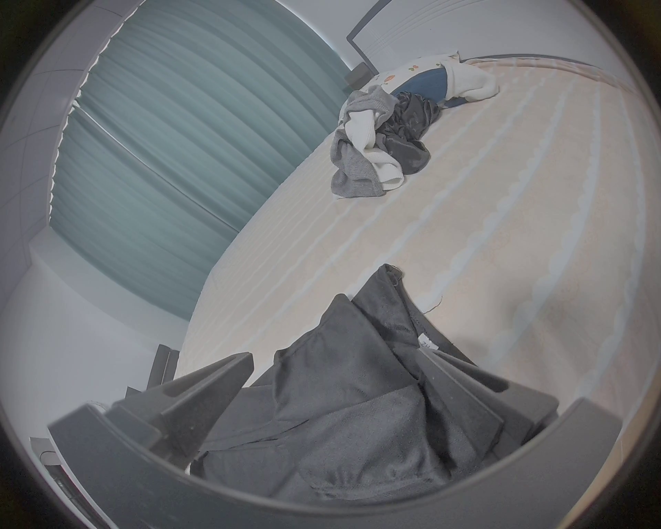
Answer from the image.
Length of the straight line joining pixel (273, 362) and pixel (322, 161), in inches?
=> They're about 31.3 inches apart.
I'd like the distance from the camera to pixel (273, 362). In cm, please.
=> About 25.6 centimetres from the camera.
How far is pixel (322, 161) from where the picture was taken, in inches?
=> I'd say 29.3 inches.
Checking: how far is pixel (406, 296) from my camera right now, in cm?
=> It's roughly 17.3 centimetres from the lens.
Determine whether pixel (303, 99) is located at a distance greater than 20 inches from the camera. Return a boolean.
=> True
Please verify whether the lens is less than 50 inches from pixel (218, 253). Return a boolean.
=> False
